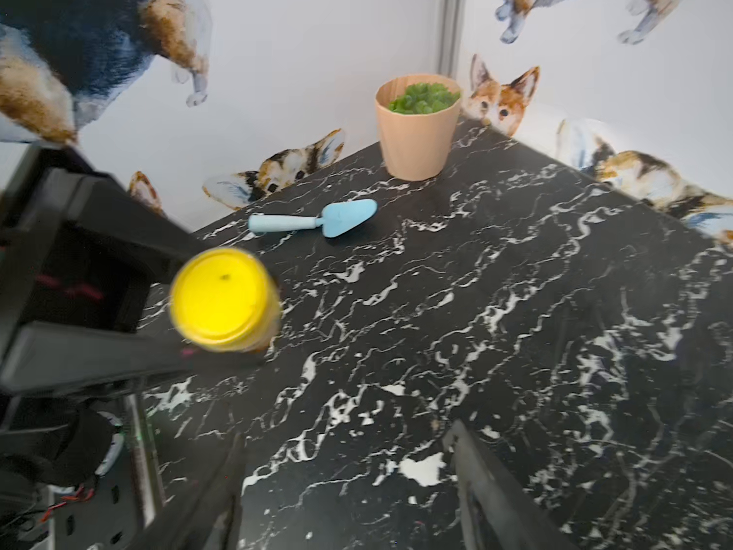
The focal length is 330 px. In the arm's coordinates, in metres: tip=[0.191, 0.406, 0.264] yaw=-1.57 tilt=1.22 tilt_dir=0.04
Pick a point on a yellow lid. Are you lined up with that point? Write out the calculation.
Yellow lid: pixel (220, 293)
Spot straight below the gripper: (383, 542)
Gap right in the picture ≈ -0.039 m
Gap up in the picture ≈ 0.033 m
Picture right, in the arm's axes = (cos(yaw), sin(yaw)) = (cos(-1.57), sin(-1.57)) = (0.001, -1.000)
Picture up, in the arm's axes = (-sin(yaw), cos(yaw)) = (1.000, 0.001)
Move = gap right × picture right + gap up × picture up = -0.039 × (0.001, -1.000) + 0.033 × (1.000, 0.001) = (0.033, 0.039) m
Target = tip + move = (0.191, 0.406) + (0.033, 0.039) = (0.224, 0.445) m
Distance to move = √(0.033² + 0.039²) = 0.051 m
Lined up (within 0.02 m)? 0.051 ≥ 0.02, so no
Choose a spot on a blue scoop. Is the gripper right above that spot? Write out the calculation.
Blue scoop: pixel (341, 215)
Spot straight below the gripper: (383, 542)
Gap right in the picture ≈ -0.045 m
Gap up in the picture ≈ 0.367 m
Picture right, in the arm's axes = (cos(yaw), sin(yaw)) = (cos(-1.57), sin(-1.57)) = (0.001, -1.000)
Picture up, in the arm's axes = (-sin(yaw), cos(yaw)) = (1.000, 0.001)
Move = gap right × picture right + gap up × picture up = -0.045 × (0.001, -1.000) + 0.367 × (1.000, 0.001) = (0.367, 0.045) m
Target = tip + move = (0.191, 0.406) + (0.367, 0.045) = (0.558, 0.451) m
Distance to move = √(0.367² + 0.045²) = 0.370 m
Lined up (within 0.02 m)? 0.370 ≥ 0.02, so no
